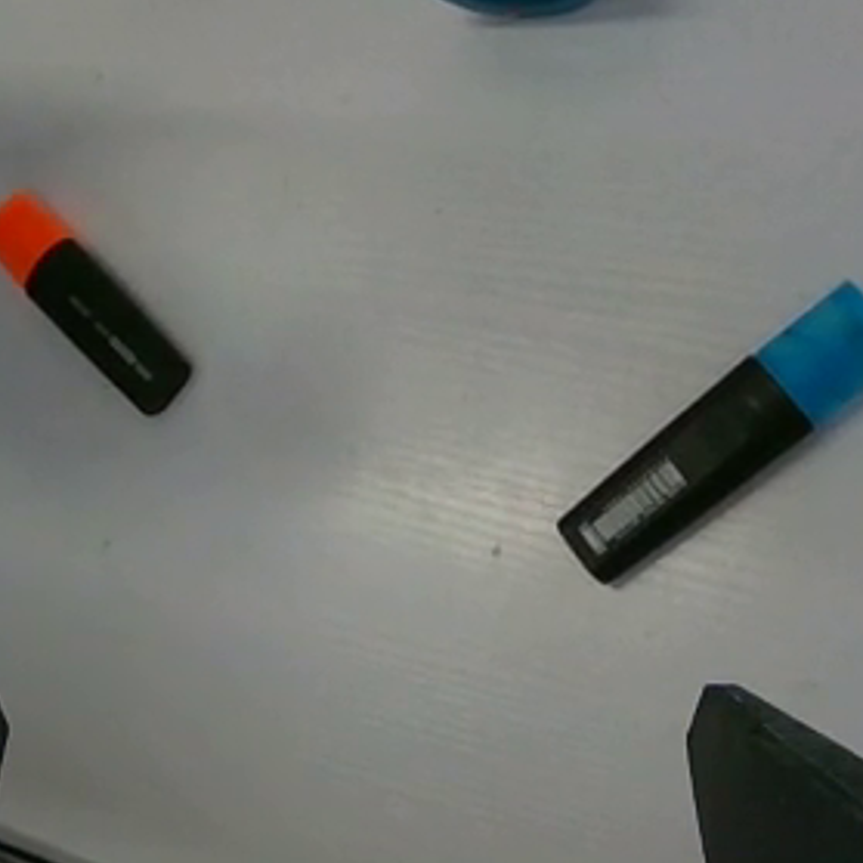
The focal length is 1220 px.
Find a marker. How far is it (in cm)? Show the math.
Pixel: (808, 375)
Endpoints: (702, 398), (759, 471)
Span in the image = sqrt((759 - 702)^2 + (471 - 398)^2) = 93 px
Actual span ≈ 2.5 cm
Distance from the camera = focal length * actual span / span in the image = 1220 * 2.5 / 93 = 32.8 cm
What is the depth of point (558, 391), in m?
0.369
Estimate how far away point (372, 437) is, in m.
0.393
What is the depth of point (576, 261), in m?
0.371
